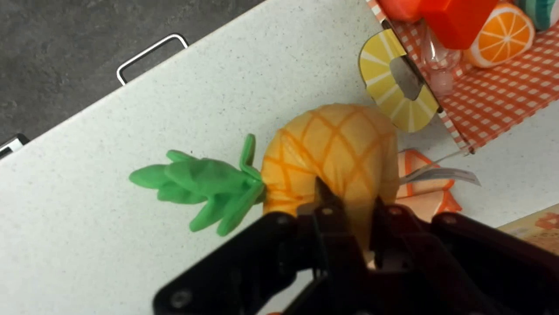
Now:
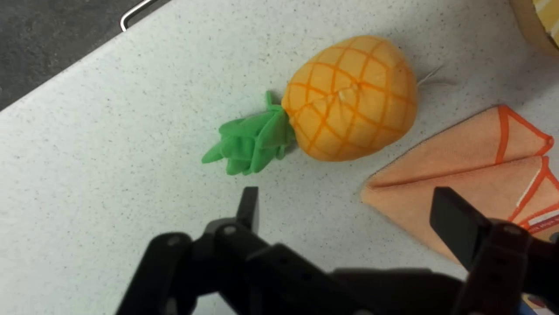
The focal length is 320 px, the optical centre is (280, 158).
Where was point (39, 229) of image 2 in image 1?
[44, 240]
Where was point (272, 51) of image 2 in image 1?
[227, 107]
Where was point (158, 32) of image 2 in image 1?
[140, 92]
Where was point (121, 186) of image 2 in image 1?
[110, 206]
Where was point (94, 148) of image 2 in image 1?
[89, 177]
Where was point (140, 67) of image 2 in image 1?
[126, 117]
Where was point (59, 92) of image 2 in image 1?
[63, 135]
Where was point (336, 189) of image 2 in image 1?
hidden
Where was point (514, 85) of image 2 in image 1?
[421, 135]
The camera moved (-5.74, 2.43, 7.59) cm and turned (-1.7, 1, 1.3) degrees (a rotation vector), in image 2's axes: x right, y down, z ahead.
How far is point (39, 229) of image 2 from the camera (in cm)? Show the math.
Same point in image 1: (44, 240)
Lens distortion: small
Corrected for the turn = (44, 240) rotated by (1.7, -1, -1.3) degrees = (39, 236)
Shift in y = 236 − 229 = 7 px, too small to triangulate
Depth by eye ≈ 31.1 cm
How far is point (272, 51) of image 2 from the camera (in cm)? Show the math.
Same point in image 1: (227, 107)
Lens distortion: small
Corrected for the turn = (227, 107) rotated by (1.7, -1, -1.3) degrees = (220, 98)
Shift in x = 220 − 272 = -52 px
Pixels from centre = 220 − 280 = -60 px
Depth = (focal length × move right − pixels from centre × move ahead) ÷ shift = (320 × (-5.74) − (-60) × 7.59) ÷ (-52) = (-1836.8 − (-455.4)) ÷ (-52) = -1381.4 ÷ (-52) = 26.6 cm
